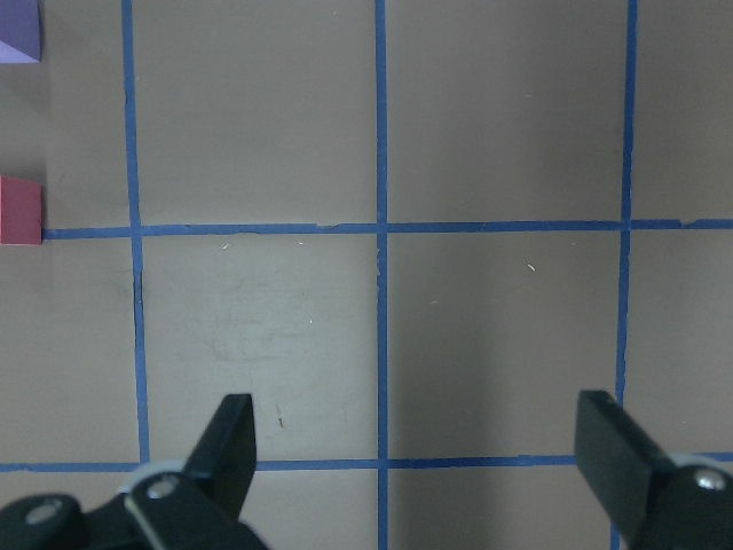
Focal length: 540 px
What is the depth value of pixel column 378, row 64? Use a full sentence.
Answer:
The camera is separated from pixel column 378, row 64 by 504 millimeters.
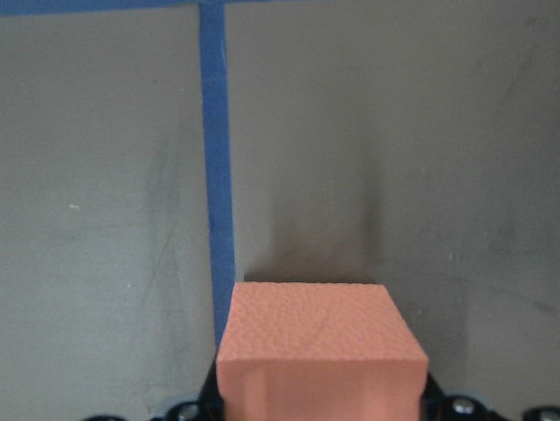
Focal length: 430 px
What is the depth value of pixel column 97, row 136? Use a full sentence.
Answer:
The camera is separated from pixel column 97, row 136 by 167 millimeters.
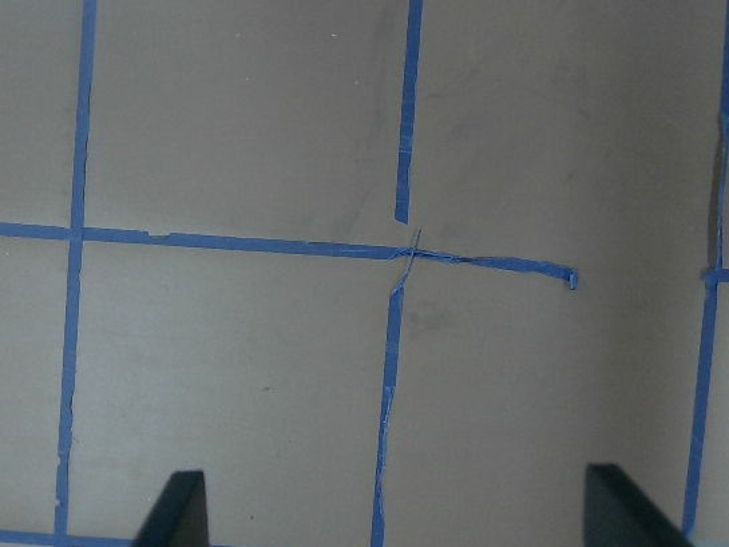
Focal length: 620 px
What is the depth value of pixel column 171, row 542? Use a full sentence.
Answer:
The camera is separated from pixel column 171, row 542 by 117 millimeters.
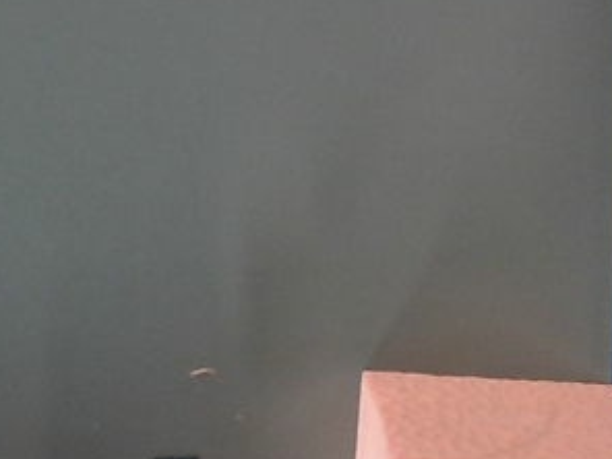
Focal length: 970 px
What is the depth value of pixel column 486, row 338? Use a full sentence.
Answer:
The camera is separated from pixel column 486, row 338 by 213 millimeters.
